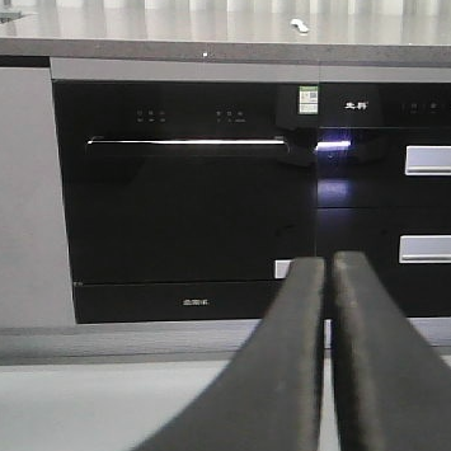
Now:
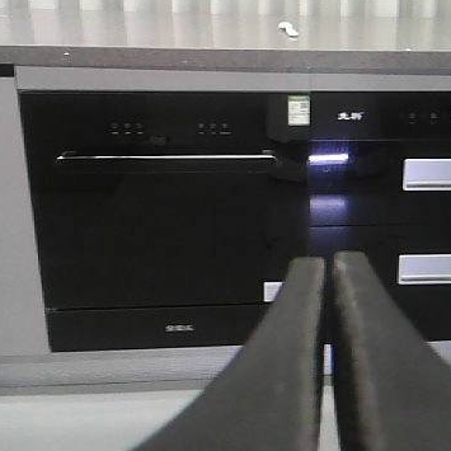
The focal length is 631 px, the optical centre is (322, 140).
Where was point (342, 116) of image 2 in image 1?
[349, 105]
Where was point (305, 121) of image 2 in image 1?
[314, 110]
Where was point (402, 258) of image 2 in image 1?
[403, 239]
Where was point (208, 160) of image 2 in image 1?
[225, 145]
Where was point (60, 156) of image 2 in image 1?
[89, 141]
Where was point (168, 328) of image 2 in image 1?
[185, 302]
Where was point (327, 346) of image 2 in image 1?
on the gripper
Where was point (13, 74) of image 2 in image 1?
[48, 65]
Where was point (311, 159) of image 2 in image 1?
[320, 145]
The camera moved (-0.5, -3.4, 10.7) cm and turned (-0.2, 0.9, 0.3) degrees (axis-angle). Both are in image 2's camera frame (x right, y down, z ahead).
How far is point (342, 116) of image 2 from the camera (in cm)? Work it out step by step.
Match in image 1: (349, 105)
Lens distortion: small
Without the rotation = (349, 105) rotated by (0.2, -0.9, -0.3) degrees = (339, 103)
Shift in y = 103 - 116 = -13 px
Pixels from centre = 103 - 140 = -37 px
Depth = (focal length * move down - pixels from centre * move ahead) / shift = (631 * (-3.4) - (-37) * 10.7) / (-13) = (-2145.4 - (-395.9)) / (-13) = -1749.5 / (-13) = 134.6 cm
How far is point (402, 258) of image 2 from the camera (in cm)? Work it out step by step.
Match in image 1: (403, 239)
Lens distortion: small
Without the rotation = (403, 239) rotated by (0.2, -0.9, -0.3) degrees = (393, 236)
Shift in y = 236 - 258 = -22 px
Pixels from centre = 236 - 140 = 96 px
Depth = (focal length * move down - pixels from centre * move ahead) / shift = (631 * (-3.4) - 96 * 10.7) / (-22) = (-2145.4 - 1027.2) / (-22) = -3172.6 / (-22) = 144.2 cm
